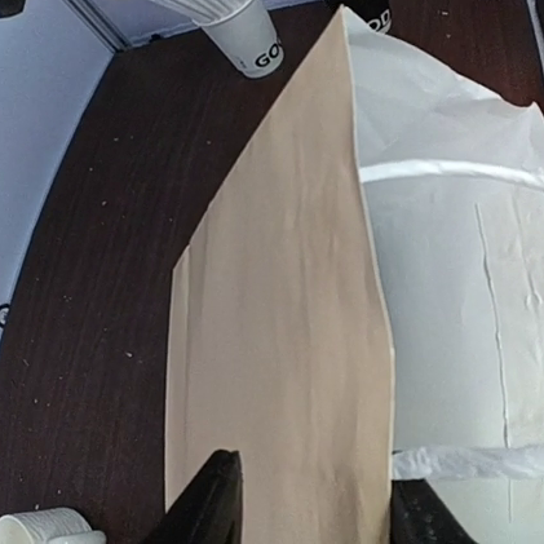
Measured against the claw, the mug @ (58, 525) lies left.
Along the gripper's pointing direction, the mug @ (58, 525) lies ahead of the fingertips by 12.0 centimeters.
For the arm to point straight at the mug @ (58, 525), its up/down shift in the gripper's own frame is 31.0 centimeters down.
